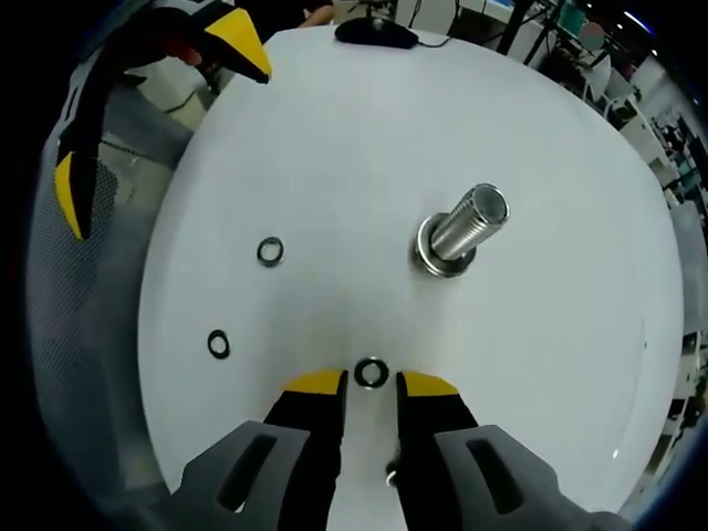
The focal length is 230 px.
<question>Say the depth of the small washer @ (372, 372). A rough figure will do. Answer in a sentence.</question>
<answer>Along the camera's viewing axis, the small washer @ (372, 372) is 12 cm out.</answer>
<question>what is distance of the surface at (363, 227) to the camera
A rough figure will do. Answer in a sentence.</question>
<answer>From the viewpoint of this photo, the surface at (363, 227) is 14 cm away.</answer>
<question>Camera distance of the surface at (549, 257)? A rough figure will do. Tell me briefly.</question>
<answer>The surface at (549, 257) is at a depth of 14 cm.</answer>
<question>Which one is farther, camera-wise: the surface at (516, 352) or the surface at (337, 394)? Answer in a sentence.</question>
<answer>Of the pair the surface at (516, 352) and the surface at (337, 394), the one farther out is the surface at (516, 352).</answer>
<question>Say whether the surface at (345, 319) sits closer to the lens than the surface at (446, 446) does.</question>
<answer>no</answer>
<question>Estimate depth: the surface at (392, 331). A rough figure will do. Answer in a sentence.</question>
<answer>In this image, the depth of the surface at (392, 331) is roughly 13 cm.</answer>
